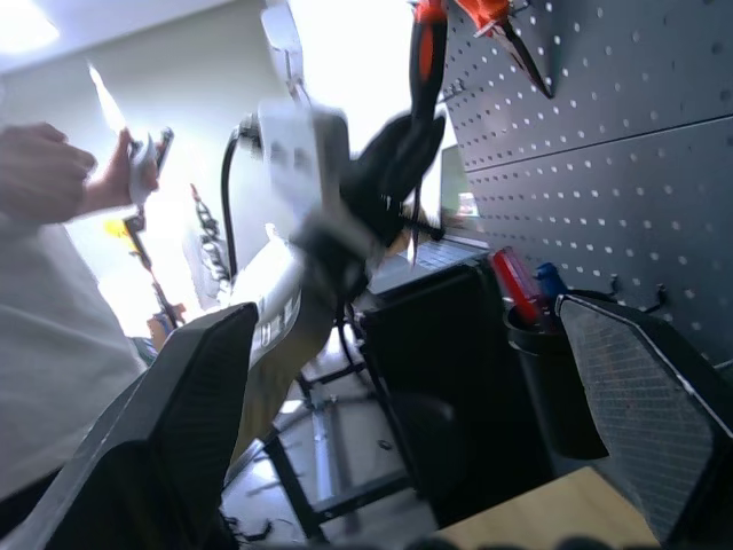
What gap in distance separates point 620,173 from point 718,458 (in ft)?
1.167

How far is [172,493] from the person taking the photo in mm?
65

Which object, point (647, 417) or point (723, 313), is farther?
point (723, 313)

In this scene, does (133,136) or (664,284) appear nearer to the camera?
(664,284)

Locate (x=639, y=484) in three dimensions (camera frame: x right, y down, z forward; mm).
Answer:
(47, 36, 75)

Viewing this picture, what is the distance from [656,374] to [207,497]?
0.075 metres

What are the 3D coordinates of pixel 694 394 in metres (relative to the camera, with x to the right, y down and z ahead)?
(0.048, 0.017, 0.063)

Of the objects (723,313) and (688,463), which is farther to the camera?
(723,313)

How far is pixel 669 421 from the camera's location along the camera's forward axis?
0.068m

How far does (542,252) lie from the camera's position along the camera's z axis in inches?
21.55

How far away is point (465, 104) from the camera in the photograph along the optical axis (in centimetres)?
58.4

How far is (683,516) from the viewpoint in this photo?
65mm

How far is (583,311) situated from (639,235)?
12.92 inches

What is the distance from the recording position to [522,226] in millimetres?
568

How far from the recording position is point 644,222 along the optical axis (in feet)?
1.163

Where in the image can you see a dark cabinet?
(447,366)

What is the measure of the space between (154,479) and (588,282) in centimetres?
48.6

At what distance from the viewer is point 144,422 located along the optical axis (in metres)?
0.062
